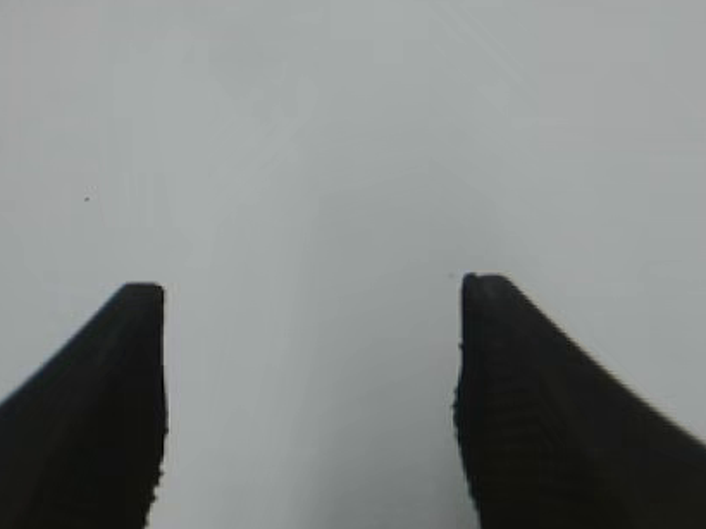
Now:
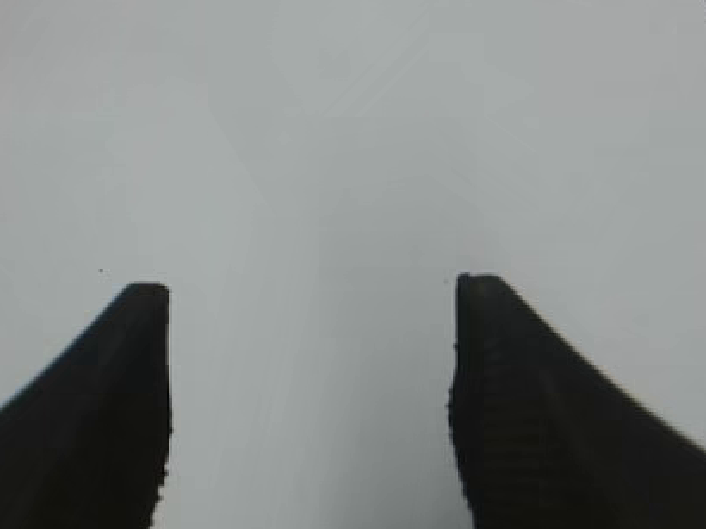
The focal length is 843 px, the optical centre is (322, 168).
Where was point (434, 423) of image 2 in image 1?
[442, 364]
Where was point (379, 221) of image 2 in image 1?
[383, 156]
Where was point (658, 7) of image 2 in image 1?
out of view
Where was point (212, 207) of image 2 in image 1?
[204, 143]
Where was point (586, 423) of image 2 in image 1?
on the gripper
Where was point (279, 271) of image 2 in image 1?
[275, 208]
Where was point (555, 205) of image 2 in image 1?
[572, 138]
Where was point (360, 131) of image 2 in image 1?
[363, 64]
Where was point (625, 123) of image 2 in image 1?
[649, 53]
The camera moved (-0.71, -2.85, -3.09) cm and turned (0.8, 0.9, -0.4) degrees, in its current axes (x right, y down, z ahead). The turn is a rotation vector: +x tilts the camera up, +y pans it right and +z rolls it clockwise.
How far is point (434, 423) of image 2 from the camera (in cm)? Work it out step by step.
Same point in image 1: (442, 364)
Lens distortion: small
Corrected for the turn = (442, 364) rotated by (-0.8, -0.9, 0.4) degrees = (427, 377)
Disparity in y = 377 - 423 = -46 px
Pixels from centre = 377 - 168 = 209 px
Depth = (focal length × move down - pixels from centre × move ahead) / disparity = (843 × (-2.85) - 209 × (-3.09)) / (-46) = (-2402.55 - (-645.81)) / (-46) = -1756.74 / (-46) = 38.2 cm
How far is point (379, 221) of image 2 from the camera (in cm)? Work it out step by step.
Same point in image 1: (383, 156)
Lens distortion: small
Corrected for the turn = (383, 156) rotated by (-0.8, -0.9, 0.4) degrees = (370, 168)
Disparity in y = 168 - 221 = -53 px
Pixels from centre = 168 - 168 = 0 px
Depth = (focal length × move down - pixels from centre × move ahead) / disparity = (843 × (-2.85) - 0 × (-3.09)) / (-53) = (-2402.55 - 0) / (-53) = -2402.55 / (-53) = 45.3 cm
